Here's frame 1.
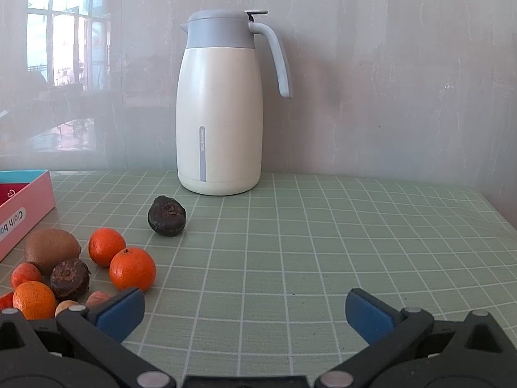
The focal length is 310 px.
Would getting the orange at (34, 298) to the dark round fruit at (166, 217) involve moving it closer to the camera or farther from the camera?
Farther.
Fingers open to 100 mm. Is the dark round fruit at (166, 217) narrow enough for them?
Yes.
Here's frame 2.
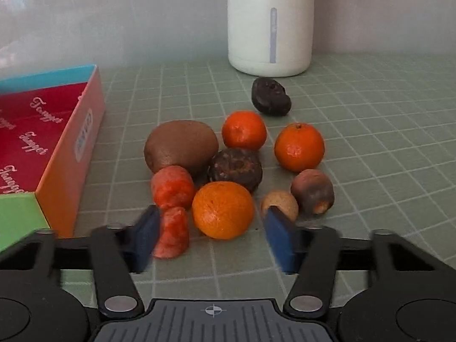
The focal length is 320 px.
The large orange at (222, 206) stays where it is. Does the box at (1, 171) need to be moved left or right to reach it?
Right.
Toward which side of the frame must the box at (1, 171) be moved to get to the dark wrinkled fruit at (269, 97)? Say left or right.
Right.
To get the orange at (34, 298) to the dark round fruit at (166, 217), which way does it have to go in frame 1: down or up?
Up.
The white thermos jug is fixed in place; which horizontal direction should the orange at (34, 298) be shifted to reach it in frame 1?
Right.
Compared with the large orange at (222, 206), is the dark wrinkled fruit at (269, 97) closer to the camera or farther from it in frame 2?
Farther.
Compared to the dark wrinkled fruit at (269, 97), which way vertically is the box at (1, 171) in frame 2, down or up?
Down.
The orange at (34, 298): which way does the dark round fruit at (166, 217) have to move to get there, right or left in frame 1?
Left.
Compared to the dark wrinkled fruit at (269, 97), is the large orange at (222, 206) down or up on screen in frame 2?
Down.
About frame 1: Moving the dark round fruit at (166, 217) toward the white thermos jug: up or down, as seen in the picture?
Up.
